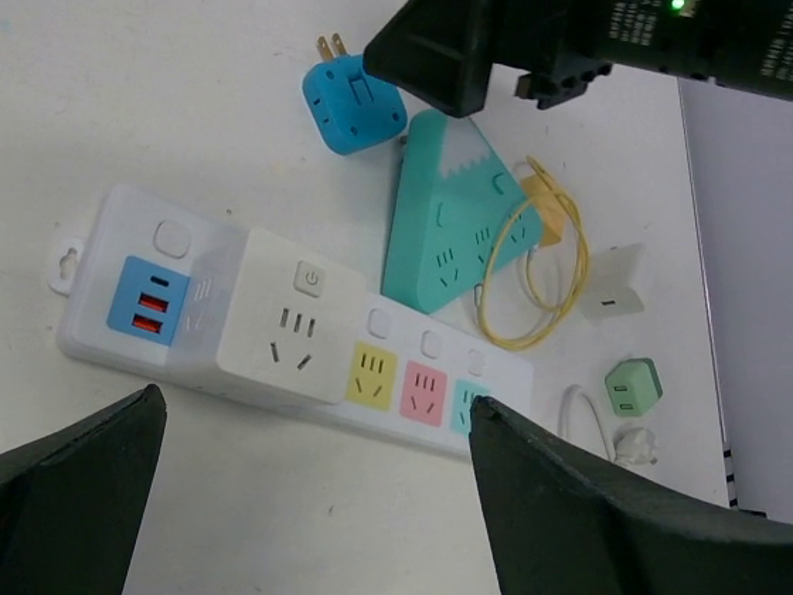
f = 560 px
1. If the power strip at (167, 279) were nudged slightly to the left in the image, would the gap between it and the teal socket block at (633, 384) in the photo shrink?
No.
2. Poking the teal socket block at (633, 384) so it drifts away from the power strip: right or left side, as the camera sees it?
Left.
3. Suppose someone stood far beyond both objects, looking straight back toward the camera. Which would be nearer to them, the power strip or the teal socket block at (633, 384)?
The teal socket block.
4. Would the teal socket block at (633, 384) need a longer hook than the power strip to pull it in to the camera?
Yes.
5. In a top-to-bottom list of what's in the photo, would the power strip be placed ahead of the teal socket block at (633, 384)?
Yes.
